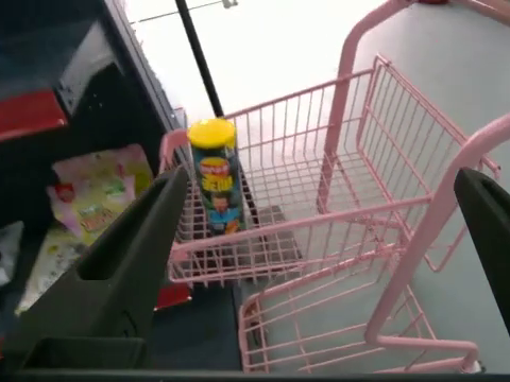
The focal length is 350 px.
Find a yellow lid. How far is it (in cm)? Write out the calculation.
Pixel: (211, 133)
Edge pixels: (187, 134), (235, 134)
Size in pixels = 235 − 187 = 48 px
Physical size ≈ 6.8 cm
Distance = focal length × physical size / size in pixels = 350 × 6.8 / 48 = 49.6 cm
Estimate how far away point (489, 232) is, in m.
0.101
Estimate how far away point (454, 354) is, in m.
0.917
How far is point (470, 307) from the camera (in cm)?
110.4
